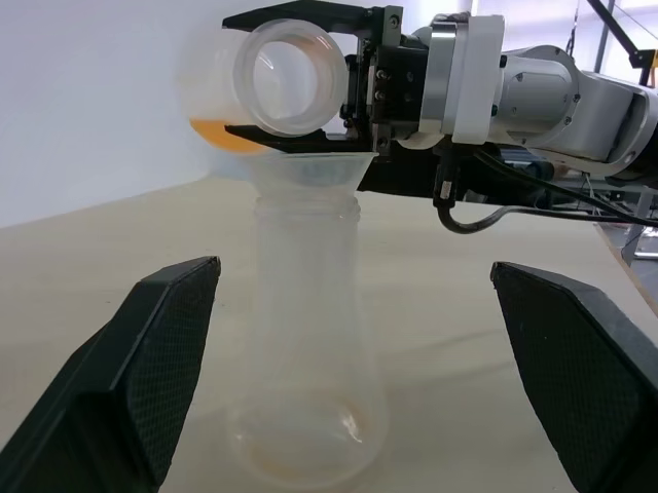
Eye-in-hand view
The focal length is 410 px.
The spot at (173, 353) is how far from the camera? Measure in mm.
72mm
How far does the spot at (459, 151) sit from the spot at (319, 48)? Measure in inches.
3.3in
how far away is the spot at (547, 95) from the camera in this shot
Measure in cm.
20.9cm
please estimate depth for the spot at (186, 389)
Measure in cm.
7.8cm
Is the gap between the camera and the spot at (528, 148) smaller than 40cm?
yes
